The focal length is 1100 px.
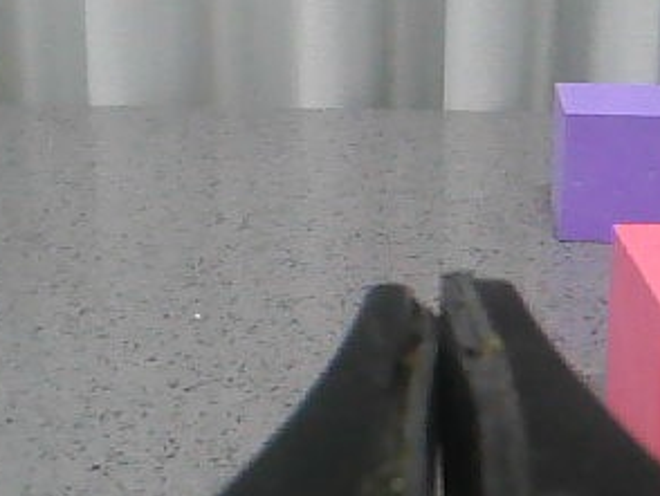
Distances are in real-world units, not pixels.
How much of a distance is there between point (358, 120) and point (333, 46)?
0.053m

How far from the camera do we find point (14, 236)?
1.676ft

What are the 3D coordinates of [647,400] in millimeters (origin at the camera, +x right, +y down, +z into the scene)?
(87, 42, 302)

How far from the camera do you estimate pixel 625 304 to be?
32.4 cm

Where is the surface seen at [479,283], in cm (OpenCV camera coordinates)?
(1.6, 0.4, 12.0)

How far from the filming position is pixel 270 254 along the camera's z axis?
0.485m

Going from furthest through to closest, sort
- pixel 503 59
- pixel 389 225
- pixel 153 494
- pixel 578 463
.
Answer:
pixel 503 59 → pixel 389 225 → pixel 153 494 → pixel 578 463

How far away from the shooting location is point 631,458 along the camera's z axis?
83 millimetres

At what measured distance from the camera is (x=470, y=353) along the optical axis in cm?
10.4

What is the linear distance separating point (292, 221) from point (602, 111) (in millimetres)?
153

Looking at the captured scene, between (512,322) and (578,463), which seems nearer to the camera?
(578,463)

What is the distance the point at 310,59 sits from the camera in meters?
0.715

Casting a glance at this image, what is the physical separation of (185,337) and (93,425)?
0.202 feet

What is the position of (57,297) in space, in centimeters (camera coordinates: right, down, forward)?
(-10.5, 1.8, 44.7)

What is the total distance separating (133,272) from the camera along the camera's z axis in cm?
46.9

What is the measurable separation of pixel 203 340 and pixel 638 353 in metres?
0.164

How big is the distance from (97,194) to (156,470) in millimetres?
259

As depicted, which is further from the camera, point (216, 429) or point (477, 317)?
point (216, 429)

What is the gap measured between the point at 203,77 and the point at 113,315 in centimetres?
35.4

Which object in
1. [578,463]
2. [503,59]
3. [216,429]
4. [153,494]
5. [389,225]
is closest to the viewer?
[578,463]

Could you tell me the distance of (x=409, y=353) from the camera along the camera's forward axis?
10.5 centimetres

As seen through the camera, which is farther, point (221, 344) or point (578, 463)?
point (221, 344)

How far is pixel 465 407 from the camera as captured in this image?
0.339 ft
